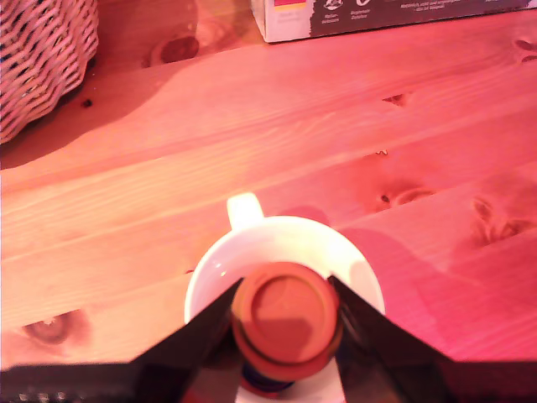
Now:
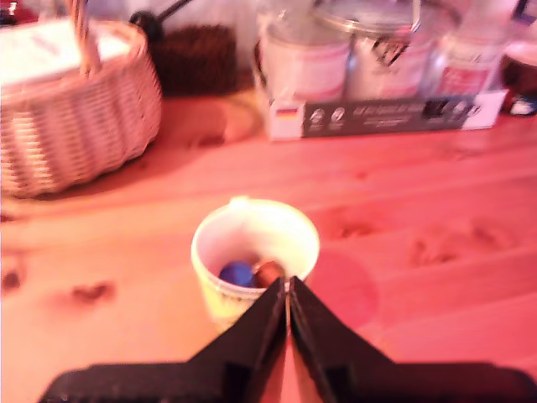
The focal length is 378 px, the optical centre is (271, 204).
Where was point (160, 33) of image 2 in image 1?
out of view
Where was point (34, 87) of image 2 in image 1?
out of view
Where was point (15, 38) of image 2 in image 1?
out of view
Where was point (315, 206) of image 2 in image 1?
[339, 158]
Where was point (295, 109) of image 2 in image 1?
out of view
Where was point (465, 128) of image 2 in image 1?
[530, 5]
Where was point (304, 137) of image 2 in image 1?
[314, 35]
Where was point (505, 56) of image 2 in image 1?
out of view
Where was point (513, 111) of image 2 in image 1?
out of view
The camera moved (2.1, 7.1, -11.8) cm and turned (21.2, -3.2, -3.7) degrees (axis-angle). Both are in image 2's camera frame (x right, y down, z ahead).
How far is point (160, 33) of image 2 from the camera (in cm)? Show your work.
In image 1: out of view, so can't triangulate
Depth by eye ≈ 52.7 cm
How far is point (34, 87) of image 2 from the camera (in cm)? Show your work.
In image 1: out of view, so can't triangulate
Depth by eye ≈ 32.4 cm
